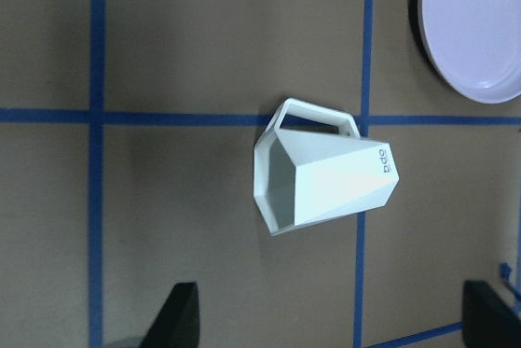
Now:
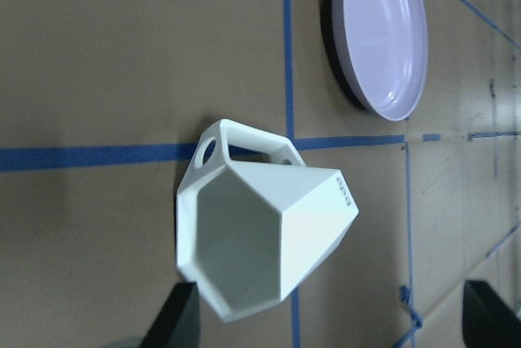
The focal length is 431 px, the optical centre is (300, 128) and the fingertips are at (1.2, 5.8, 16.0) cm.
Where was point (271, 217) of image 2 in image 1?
[292, 169]
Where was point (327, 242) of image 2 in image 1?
[353, 196]
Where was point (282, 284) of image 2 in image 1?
[296, 216]
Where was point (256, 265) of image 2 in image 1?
[287, 201]
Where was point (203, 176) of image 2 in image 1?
[265, 138]
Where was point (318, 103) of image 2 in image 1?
[400, 84]
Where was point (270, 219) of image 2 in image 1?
[292, 171]
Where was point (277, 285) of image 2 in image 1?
[293, 216]
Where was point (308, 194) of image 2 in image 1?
[334, 157]
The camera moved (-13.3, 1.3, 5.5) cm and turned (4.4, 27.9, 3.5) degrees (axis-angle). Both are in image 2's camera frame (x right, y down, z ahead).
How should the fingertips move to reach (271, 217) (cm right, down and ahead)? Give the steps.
Same point in image 1: (292, 169)
Lens distortion: small
With the camera's turn undone = (292, 169) rotated by (-4.4, -27.9, -3.5) degrees = (64, 219)
Disparity in x = 64 − 271 = -207 px
Pixels from centre = 64 − 300 = -236 px
Depth = (focal length × move right − pixels from centre × move ahead) ÷ disparity = (431 × (-13.3) − (-236) × 5.5) ÷ (-207) = (-5732.3 − (-1298)) ÷ (-207) = -4434.3 ÷ (-207) = 21.4 cm
Right of the camera = (x − centre x) × depth ÷ focal length = (271 − 300) × 21.4 ÷ 431 = -1.4 cm
Down from the camera = (y − centre y) × depth ÷ focal length = (217 − 128) × 21.4 ÷ 431 = 4.4 cm
Offset = (right, down, depth) − fingertips = (-1.4, 4.4, 21.4) − (1.2, 5.8, 16.0) = (-2.6, -1.4, 5.4) cm
If I closed now, would that point be between the fingertips? no
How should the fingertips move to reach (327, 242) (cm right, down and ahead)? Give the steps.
Same point in image 1: (353, 196)
Lens distortion: small
With the camera's turn undone = (353, 196) rotated by (-4.4, -27.9, -3.5) degrees = (140, 239)
Disparity in x = 140 − 327 = -187 px
Pixels from centre = 140 − 300 = -160 px
Depth = (focal length × move right − pixels from centre × move ahead) ÷ disparity = (431 × (-13.3) − (-160) × 5.5) ÷ (-187) = (-5732.3 − (-880)) ÷ (-187) = -4852.3 ÷ (-187) = 25.9 cm
Right of the camera = (x − centre x) × depth ÷ focal length = (327 − 300) × 25.9 ÷ 431 = 1.6 cm
Down from the camera = (y − centre y) × depth ÷ focal length = (242 − 128) × 25.9 ÷ 431 = 6.9 cm
Offset = (right, down, depth) − fingertips = (1.6, 6.9, 25.9) − (1.2, 5.8, 16.0) = (0.4, 1.1, 9.9) cm
If I closed now, would that point be between the fingertips? no
